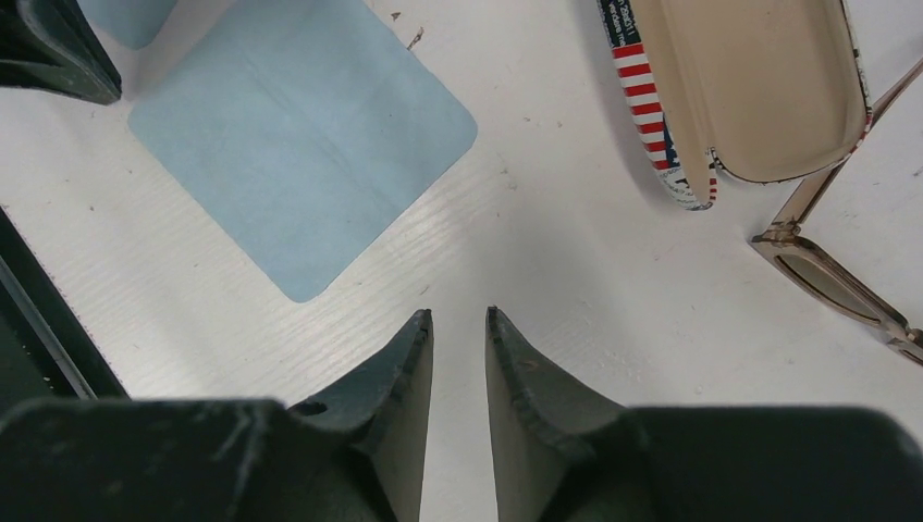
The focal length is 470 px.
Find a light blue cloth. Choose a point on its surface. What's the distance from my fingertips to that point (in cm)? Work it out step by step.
Where the fingertips would meet: at (458, 321), depth ≈ 14.9 cm
Light blue cloth: at (303, 125), depth ≈ 24.5 cm
Ahead = object depth - fingertip depth = 24.5 - 14.9 = 9.6 cm
Right of the fingertips ≈ -8.2 cm
Down from the fingertips ≈ -9.1 cm
Total distance = √(ahead² + right² + down²) = √(9.6² + (-8.2)² + (-9.1)²) = 15.6 cm
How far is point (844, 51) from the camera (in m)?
0.19
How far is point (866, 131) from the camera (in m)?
0.19
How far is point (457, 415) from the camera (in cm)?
25.0
